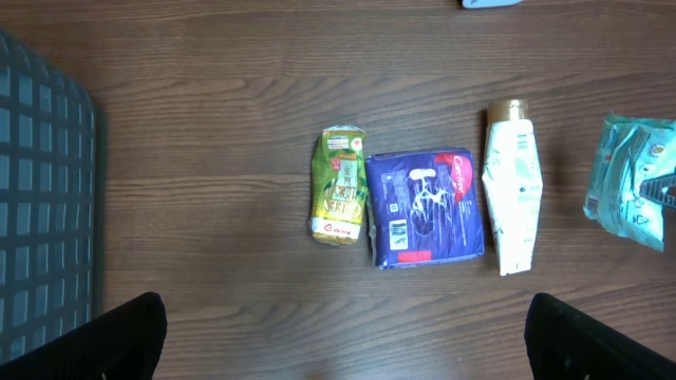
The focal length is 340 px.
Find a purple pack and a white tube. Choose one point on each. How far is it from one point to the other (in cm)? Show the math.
Purple pack: at (426, 232), depth: about 37.6 cm
White tube: at (512, 175), depth: about 41.3 cm
Difference in the image plane: about 13.1 cm
Depth difference = 41.3 - 37.6 = 3.7 cm
Straight-line distance = sqrt(difference in the image plane^2 + depth difference^2) = sqrt(13.1^2 + 3.7^2) = 13.6 cm
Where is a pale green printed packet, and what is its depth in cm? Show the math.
Location: (635, 159)
Opposite edges: (623, 237), (639, 118)
Span in the image = sqrt((639 - 623)^2 + (237 - 118)^2) = 120 px
Physical span: about 12.1 cm
Distance from the camera = focal length * physical span / span in the image = 340 * 12.1 / 120 = 34.3 cm
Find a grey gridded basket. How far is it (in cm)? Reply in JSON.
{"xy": [53, 133], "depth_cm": 31.3}
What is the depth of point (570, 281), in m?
0.444
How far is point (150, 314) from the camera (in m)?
0.088
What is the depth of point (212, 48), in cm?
43.5
